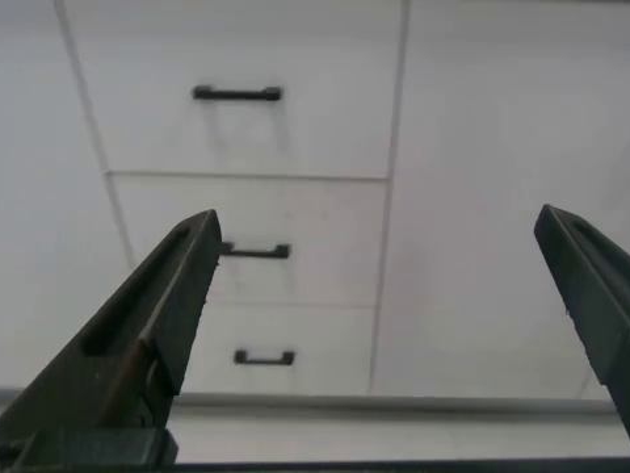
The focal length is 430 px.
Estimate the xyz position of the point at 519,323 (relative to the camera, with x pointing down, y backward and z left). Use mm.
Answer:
(145, -681, -337)

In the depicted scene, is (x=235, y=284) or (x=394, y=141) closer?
(x=394, y=141)

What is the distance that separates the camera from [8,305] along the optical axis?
716 mm

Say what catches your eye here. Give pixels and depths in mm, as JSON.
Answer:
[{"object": "drawers", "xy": [239, 91], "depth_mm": 509}]

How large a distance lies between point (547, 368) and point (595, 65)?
0.52 meters

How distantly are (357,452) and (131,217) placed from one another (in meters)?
0.57

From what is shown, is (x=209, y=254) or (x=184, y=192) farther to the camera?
(x=184, y=192)

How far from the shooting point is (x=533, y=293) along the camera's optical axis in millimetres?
647

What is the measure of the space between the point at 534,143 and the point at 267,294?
438 mm

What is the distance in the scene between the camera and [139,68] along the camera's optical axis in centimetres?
50.5

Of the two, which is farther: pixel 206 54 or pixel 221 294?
pixel 221 294

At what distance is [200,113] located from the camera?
53.0 centimetres

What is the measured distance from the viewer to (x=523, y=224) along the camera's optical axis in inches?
22.93

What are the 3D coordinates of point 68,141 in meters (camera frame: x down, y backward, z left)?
(-0.119, -0.558, 0.307)

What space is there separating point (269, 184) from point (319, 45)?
0.18 metres

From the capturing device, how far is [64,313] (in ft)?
2.36

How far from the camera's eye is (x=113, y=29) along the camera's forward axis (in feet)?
1.58

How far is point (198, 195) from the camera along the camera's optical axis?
1.935 ft
